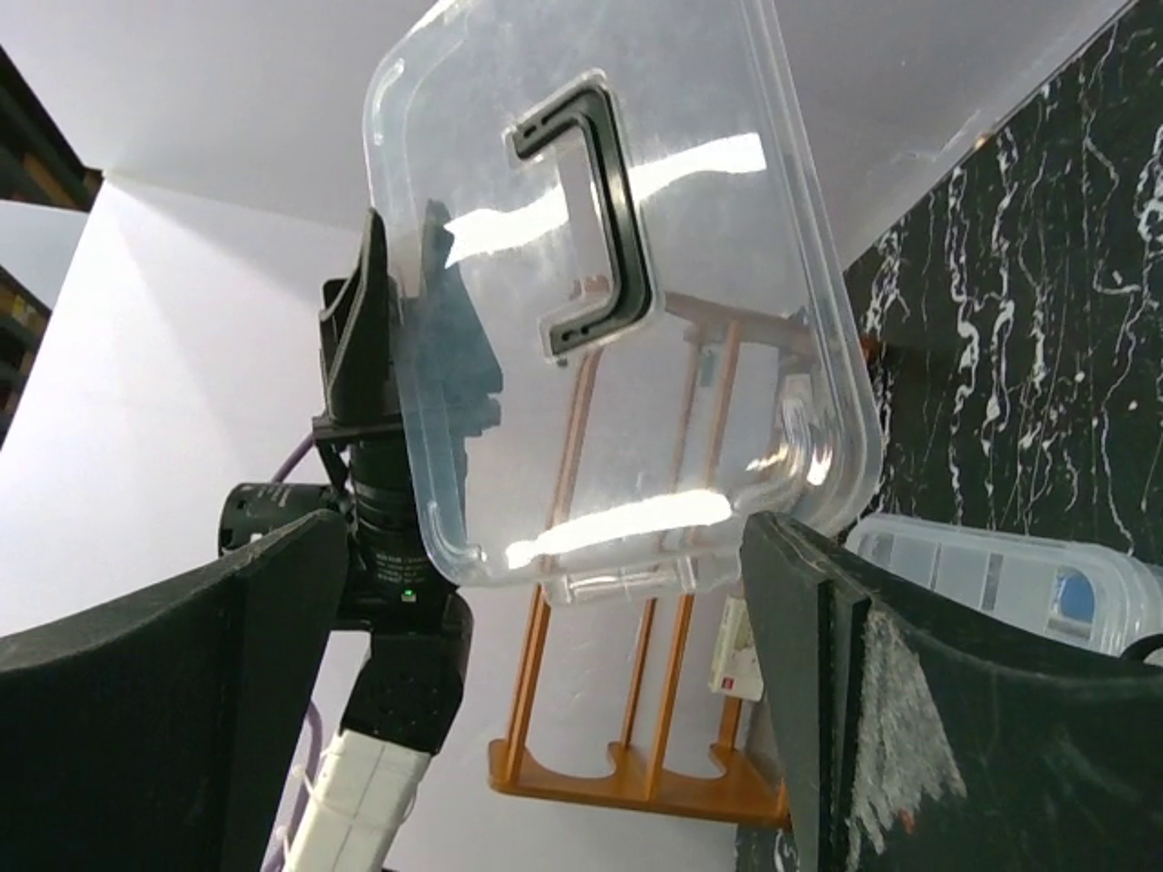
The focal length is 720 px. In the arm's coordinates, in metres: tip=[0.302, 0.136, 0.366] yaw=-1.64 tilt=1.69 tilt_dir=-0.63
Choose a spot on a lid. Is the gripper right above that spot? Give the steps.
Lid: pixel (627, 353)
Spot straight below the gripper: right of the picture
Gap right in the picture ≈ 0.028 m, ignoring height (the point only appears left of the landing spot because of the viewpoint)
Gap up in the picture ≈ 0.066 m
Picture right, in the arm's axes = (cos(yaw), sin(yaw)) = (cos(-1.64), sin(-1.64)) = (-0.069, -0.998)
Picture up, in the arm's axes = (-sin(yaw), cos(yaw)) = (0.998, -0.069)
Move = gap right * picture right + gap up * picture up = 0.028 * (-0.069, -0.998) + 0.066 * (0.998, -0.069) = (0.064, -0.032) m
Target = tip + move = (0.302, 0.136) + (0.064, -0.032) = (0.366, 0.104) m
Length of the move = sqrt(0.064^2 + (-0.032)^2) = 0.072 m
Lined up (within 0.02 m)? 0.072 >= 0.02, so no
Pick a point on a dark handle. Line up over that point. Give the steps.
Dark handle: pixel (587, 108)
Spot straight below the gripper: right of the picture
Gap right in the picture ≈ 0.093 m, ignoring height (the point only appears left of the landing spot because of the viewpoint)
Gap up in the picture ≈ 0.100 m
Picture right, in the arm's axes = (cos(yaw), sin(yaw)) = (cos(-1.64), sin(-1.64)) = (-0.069, -0.998)
Picture up, in the arm's axes = (-sin(yaw), cos(yaw)) = (0.998, -0.069)
Move = gap right * picture right + gap up * picture up = 0.093 * (-0.069, -0.998) + 0.100 * (0.998, -0.069) = (0.093, -0.100) m
Target = tip + move = (0.302, 0.136) + (0.093, -0.100) = (0.395, 0.036) m
Length of the move = sqrt(0.093^2 + (-0.100)^2) = 0.137 m
Already lined up (within 0.02 m)? 0.137 >= 0.02, so no
